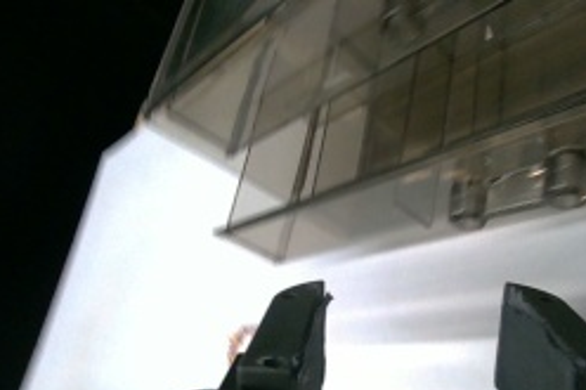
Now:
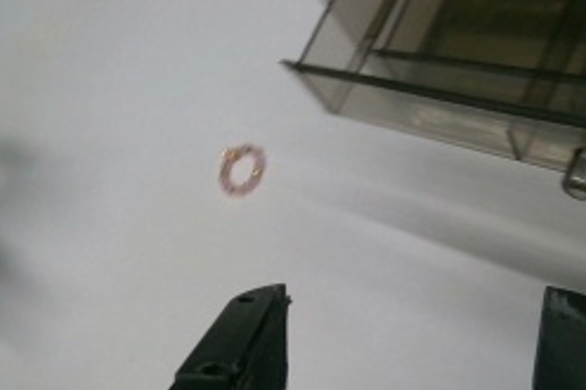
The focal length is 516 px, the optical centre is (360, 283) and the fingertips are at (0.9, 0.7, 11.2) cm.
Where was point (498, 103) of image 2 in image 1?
[379, 175]
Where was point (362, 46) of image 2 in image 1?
[292, 199]
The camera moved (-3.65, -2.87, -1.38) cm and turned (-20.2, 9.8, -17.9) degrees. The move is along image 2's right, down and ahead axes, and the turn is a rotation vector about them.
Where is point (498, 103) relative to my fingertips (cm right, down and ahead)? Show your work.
Same point in image 1: (379, 175)
Lens distortion: small
Corrected for the turn = (379, 175) rotated by (20.2, -9.8, 17.9) degrees = (356, -39)
Shift in x = 356 - 498 = -142 px
Pixels from centre = 356 - 360 = -4 px
Depth = (focal length * move right - pixels from centre * move ahead) / shift = (516 * (-3.65) - (-4) * (-1.38)) / (-142) = (-1883.4 - 5.52) / (-142) = -1888.92 / (-142) = 13.3 cm
Right of the camera = (x - centre x) * depth / focal length = (498 - 360) * 13.3 / 516 = 3.6 cm
Down from the camera = (y - centre y) * depth / focal length = (103 - 283) * 13.3 / 516 = -4.6 cm
Offset = (right, down, depth) - fingertips = (3.6, -4.6, 13.3) - (0.9, 0.7, 11.2) = (2.7, -5.3, 2.1) cm
Is that point where the fingertips would close? no
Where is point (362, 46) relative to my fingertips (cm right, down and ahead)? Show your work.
Same point in image 1: (292, 199)
Lens distortion: small
Corrected for the turn = (292, 199) rotated by (20.2, -9.8, 17.9) degrees = (250, -50)
Shift in x = 250 - 362 = -112 px
Pixels from centre = 250 - 360 = -110 px
Depth = (focal length * move right - pixels from centre * move ahead) / shift = (516 * (-3.65) - (-110) * (-1.38)) / (-112) = (-1883.4 - 151.8) / (-112) = -2035.2 / (-112) = 18.2 cm
Right of the camera = (x - centre x) * depth / focal length = (362 - 360) * 18.2 / 516 = 0.1 cm
Down from the camera = (y - centre y) * depth / focal length = (46 - 283) * 18.2 / 516 = -8.4 cm
Offset = (right, down, depth) - fingertips = (0.1, -8.4, 18.2) - (0.9, 0.7, 11.2) = (-0.8, -9.1, 7.0) cm
Is that point where the fingertips would close? no
